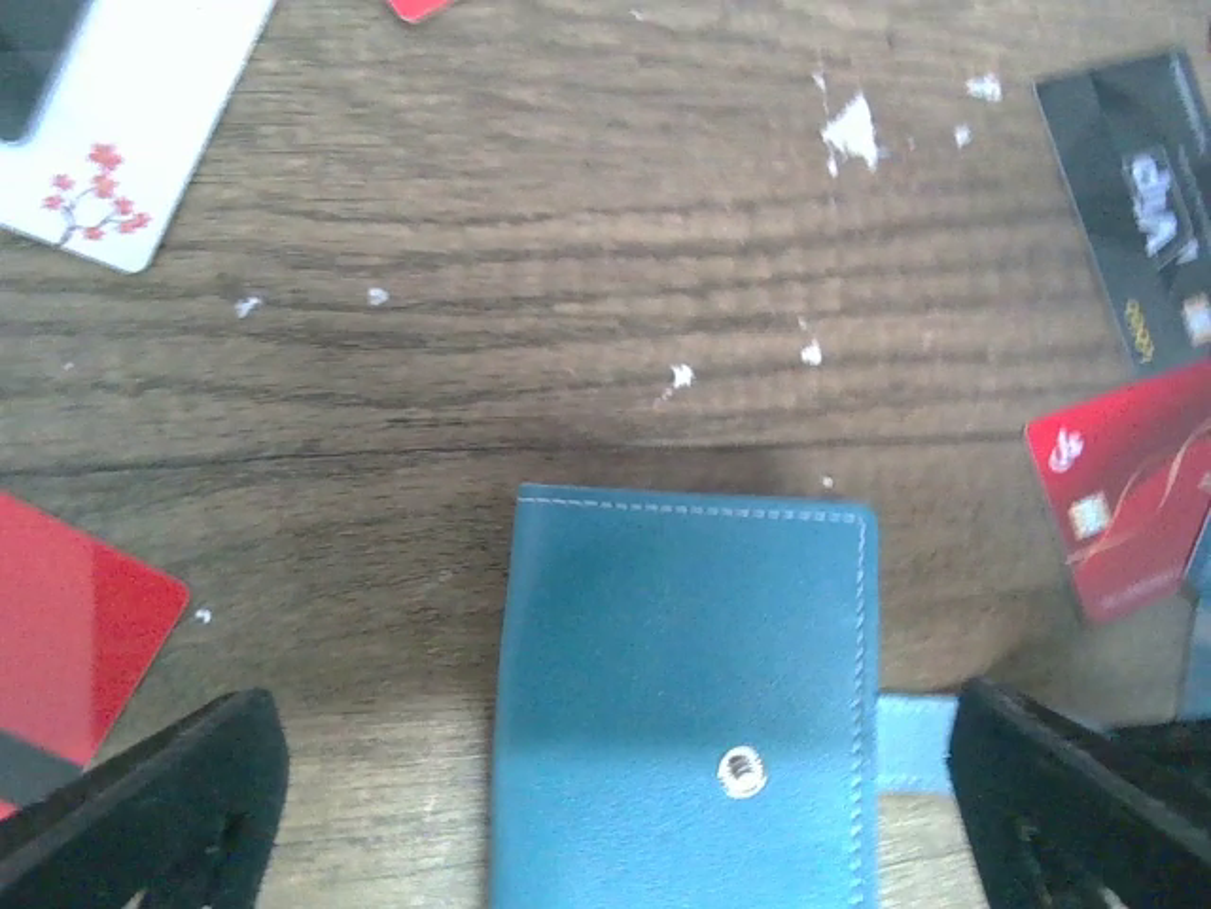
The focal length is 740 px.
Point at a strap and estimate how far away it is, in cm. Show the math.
Position in the image: (914, 724)
Endpoints: (912, 793), (917, 696)
Apparent size = sqrt((917 - 912)**2 + (793 - 696)**2) = 97 px
Real size ~ 2.2 cm
Distance from the camera = focal length * real size / apparent size = 740 * 2.2 / 97 = 16.8 cm
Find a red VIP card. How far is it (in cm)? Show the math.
Position in the image: (1124, 455)
Endpoints: (1114, 390), (1180, 586)
Apparent size = sqrt((1180 - 1114)**2 + (586 - 390)**2) = 207 px
Real size ~ 5.4 cm
Distance from the camera = focal length * real size / apparent size = 740 * 5.4 / 207 = 19.3 cm
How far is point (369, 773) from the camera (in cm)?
14.8
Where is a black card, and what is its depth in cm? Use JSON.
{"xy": [1128, 127], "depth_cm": 20.1}
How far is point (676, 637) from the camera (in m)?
0.14
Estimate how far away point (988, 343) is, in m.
0.19
